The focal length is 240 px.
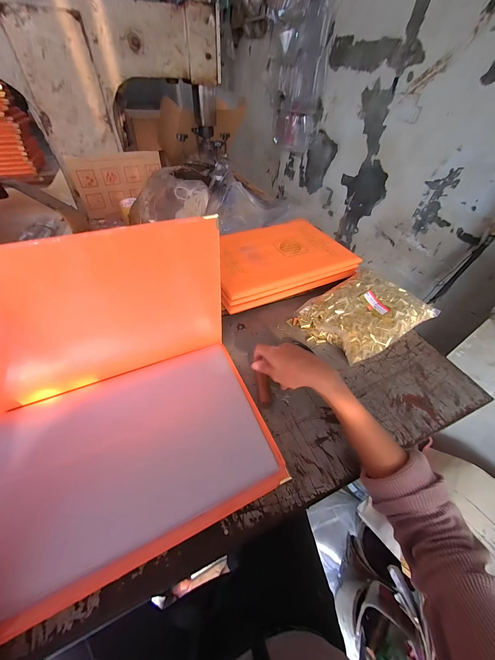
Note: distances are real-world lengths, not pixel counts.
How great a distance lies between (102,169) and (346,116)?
108.7 centimetres

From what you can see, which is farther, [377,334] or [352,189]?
[352,189]

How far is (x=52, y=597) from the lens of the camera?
23.4cm

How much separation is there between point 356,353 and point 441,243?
730mm

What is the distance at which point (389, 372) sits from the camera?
433mm

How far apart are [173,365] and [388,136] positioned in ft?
3.878

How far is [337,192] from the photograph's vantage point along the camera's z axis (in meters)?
1.274

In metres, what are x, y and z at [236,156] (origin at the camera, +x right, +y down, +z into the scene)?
(-0.094, -1.480, 2.083)

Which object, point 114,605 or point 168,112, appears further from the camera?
point 168,112

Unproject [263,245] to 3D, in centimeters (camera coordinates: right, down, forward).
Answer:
(4.0, -20.5, 59.4)

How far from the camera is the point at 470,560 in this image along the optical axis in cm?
22.5

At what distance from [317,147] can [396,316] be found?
1.283 metres

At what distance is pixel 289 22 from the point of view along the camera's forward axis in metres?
1.102

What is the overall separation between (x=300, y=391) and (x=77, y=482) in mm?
324

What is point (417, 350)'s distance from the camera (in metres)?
0.473

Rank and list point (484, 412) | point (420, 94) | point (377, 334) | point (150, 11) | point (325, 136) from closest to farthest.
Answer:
point (377, 334) → point (150, 11) → point (484, 412) → point (420, 94) → point (325, 136)

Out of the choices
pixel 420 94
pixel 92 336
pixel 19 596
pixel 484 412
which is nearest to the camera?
pixel 19 596

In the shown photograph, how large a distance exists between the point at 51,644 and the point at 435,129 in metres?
1.361

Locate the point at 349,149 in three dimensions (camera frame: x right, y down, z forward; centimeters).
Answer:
(47.7, -84.1, 113.6)

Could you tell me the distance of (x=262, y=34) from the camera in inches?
59.31

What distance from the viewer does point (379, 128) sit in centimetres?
97.8

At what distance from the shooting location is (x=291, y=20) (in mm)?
1076
